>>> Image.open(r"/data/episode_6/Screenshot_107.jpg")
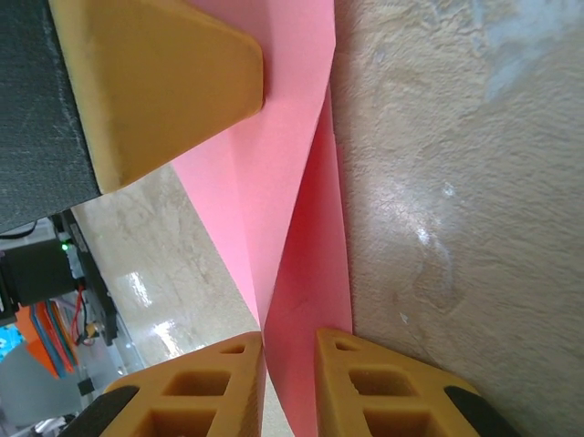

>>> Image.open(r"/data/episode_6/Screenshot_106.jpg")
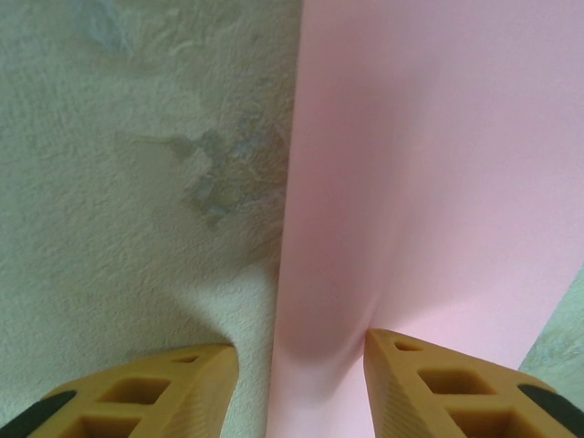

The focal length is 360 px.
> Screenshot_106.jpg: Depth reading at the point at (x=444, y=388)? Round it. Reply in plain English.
It's about 7 centimeters away.
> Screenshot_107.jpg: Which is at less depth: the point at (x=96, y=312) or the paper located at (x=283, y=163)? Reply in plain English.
the paper located at (x=283, y=163)
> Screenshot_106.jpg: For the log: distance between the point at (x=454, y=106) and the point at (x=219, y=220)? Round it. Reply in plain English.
Estimated: 5 centimeters.
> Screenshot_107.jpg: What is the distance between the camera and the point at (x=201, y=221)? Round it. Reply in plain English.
About 14 centimeters.
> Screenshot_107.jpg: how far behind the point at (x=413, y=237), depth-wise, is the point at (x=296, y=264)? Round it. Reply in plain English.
3 centimeters, approximately.
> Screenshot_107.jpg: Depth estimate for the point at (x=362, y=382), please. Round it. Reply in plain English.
Close to 7 centimeters.
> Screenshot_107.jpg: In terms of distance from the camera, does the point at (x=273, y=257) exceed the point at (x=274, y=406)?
No
